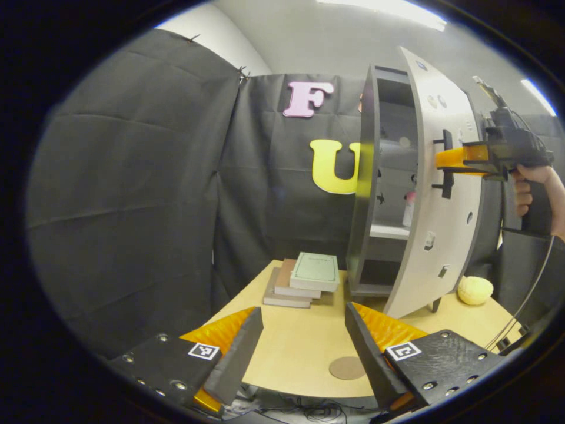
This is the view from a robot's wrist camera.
Taking depth into account, what's the distance between the spot at pixel (386, 162) and the spot at pixel (402, 125) (centimeters)? Tell me briefly.
Answer: My estimate is 24.1 cm.
Depth of the table @ (305, 347) from the viewer (centimeters)? Tell me briefly.
Answer: It's about 38.5 cm away.
